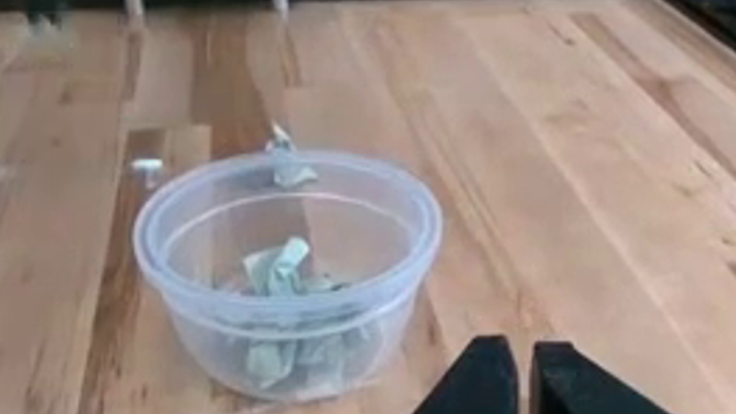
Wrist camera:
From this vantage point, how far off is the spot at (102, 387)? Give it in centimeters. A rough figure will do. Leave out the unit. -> 33
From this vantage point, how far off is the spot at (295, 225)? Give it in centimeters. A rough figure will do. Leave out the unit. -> 37
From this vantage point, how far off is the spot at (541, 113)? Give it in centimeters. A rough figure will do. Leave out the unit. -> 53
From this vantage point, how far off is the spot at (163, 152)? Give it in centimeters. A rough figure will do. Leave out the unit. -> 48
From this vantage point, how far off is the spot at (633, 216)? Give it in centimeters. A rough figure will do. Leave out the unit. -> 42
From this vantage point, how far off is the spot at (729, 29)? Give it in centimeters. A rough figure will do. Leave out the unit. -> 65
